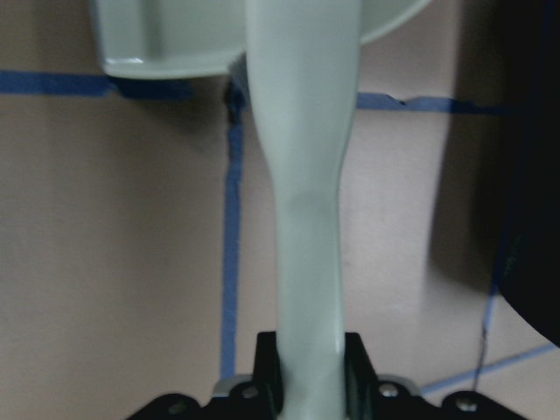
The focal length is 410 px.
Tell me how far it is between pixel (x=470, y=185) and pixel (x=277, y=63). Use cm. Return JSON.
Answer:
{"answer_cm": 25.1}
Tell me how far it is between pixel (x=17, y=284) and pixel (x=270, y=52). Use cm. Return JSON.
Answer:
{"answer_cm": 16.9}
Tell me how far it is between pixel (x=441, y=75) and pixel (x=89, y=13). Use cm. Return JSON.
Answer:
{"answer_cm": 22.8}
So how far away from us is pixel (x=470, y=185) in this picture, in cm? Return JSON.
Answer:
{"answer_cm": 33.1}
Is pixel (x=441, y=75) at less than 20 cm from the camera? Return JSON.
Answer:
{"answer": false}
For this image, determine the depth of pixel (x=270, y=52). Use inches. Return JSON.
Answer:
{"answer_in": 5.3}
